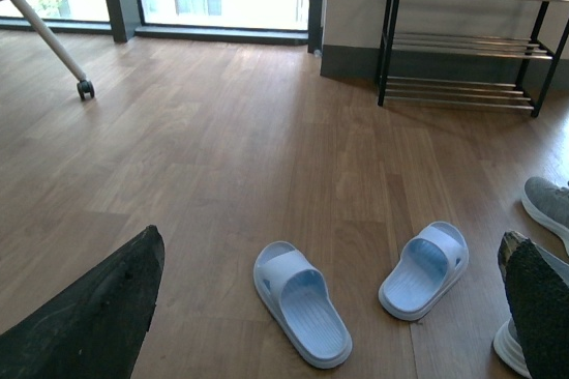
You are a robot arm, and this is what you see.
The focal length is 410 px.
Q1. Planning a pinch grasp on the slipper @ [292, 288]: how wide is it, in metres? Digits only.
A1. 0.09

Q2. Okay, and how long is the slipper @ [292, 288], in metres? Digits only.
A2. 0.22

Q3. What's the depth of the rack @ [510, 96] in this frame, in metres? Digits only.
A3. 1.31

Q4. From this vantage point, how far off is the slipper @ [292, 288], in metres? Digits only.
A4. 0.65

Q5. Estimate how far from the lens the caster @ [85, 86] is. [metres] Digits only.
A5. 1.32

